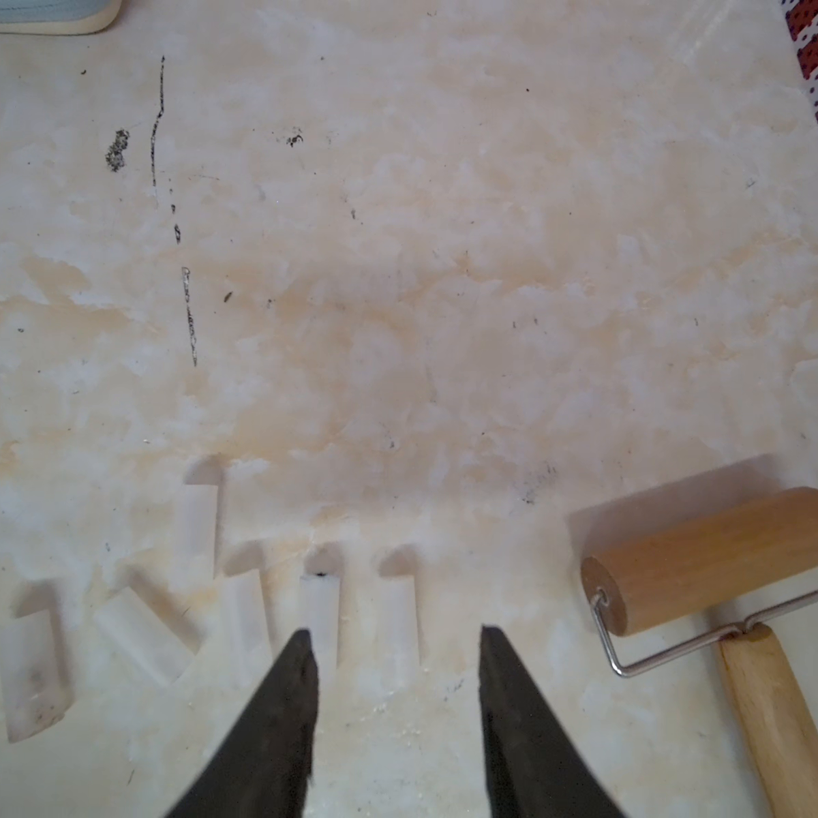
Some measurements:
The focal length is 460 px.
Is it a move to the right to line the TCP up with the wooden roller near (716,559)?
yes
find the forward offset of the wooden roller near (716,559) from the fingertips along the approach axis
(in centimetres)
approximately 6.9 centimetres
